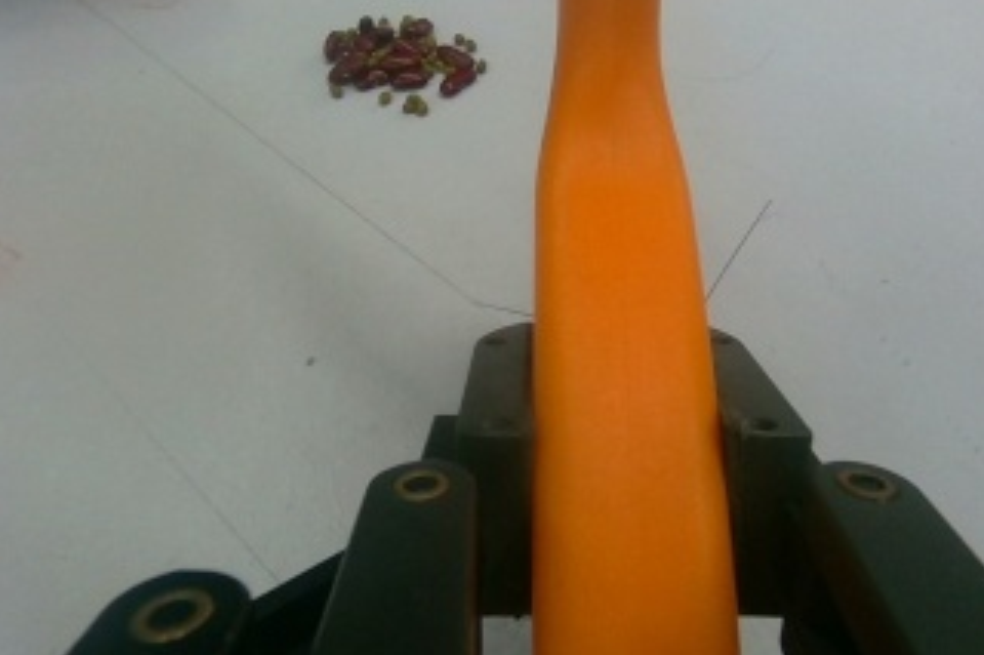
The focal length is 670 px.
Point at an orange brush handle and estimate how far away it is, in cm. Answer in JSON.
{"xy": [638, 625], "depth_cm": 7.0}
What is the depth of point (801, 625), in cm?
7.4
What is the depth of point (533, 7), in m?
0.292
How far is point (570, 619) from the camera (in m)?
0.071
